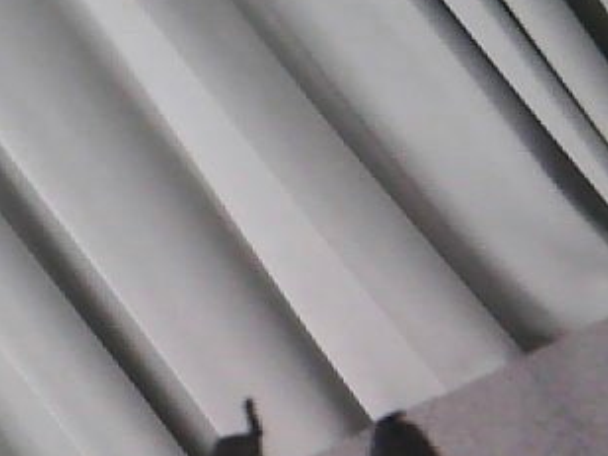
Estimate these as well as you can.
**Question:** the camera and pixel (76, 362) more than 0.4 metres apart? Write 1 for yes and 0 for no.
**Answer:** 1

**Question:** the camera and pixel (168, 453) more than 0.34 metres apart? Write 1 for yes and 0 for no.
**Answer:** 1

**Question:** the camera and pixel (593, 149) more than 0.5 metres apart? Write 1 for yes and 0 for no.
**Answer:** 1

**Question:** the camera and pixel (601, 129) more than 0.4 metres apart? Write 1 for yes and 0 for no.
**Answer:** 1

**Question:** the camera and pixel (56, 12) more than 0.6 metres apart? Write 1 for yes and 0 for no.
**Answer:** 1

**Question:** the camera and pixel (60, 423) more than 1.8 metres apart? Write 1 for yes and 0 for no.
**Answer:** 0

